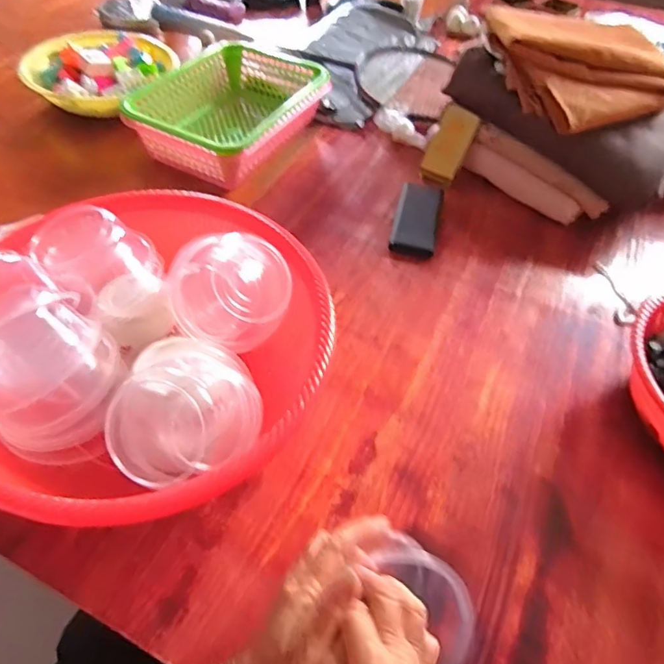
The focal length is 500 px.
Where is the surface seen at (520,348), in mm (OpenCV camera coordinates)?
(225, 20, 612)

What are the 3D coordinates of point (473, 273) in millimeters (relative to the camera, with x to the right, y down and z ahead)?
(188, -78, 675)

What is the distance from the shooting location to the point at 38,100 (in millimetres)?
856

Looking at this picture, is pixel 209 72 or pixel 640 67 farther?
pixel 209 72

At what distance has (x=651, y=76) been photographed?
2.227 feet

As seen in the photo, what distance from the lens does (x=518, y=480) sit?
508 millimetres

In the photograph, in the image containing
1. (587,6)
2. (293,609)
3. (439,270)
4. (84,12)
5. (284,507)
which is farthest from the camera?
(587,6)

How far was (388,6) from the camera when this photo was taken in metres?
1.137

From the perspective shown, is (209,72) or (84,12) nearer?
(209,72)

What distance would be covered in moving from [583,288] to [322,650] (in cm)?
55.6

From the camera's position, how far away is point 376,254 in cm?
68.8

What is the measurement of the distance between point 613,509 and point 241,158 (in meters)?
0.612

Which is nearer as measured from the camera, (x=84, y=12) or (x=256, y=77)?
(x=256, y=77)

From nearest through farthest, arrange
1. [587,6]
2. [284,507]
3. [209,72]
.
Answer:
[284,507]
[209,72]
[587,6]

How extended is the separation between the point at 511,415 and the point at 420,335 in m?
0.134

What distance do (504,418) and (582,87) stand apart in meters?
0.459

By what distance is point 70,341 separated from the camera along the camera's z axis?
0.412 m

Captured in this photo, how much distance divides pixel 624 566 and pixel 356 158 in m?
0.652

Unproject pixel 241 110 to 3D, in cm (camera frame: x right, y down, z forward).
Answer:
(-16.3, -39.9, 88.6)

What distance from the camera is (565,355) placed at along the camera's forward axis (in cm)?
60.9

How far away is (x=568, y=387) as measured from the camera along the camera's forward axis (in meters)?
0.582

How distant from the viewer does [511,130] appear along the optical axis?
0.736 metres

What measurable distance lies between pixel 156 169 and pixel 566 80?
0.610 meters
